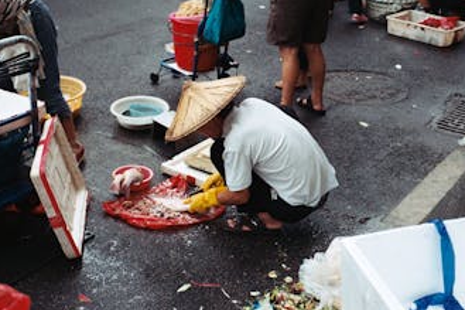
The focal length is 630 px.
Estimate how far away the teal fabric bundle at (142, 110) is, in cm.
592.8
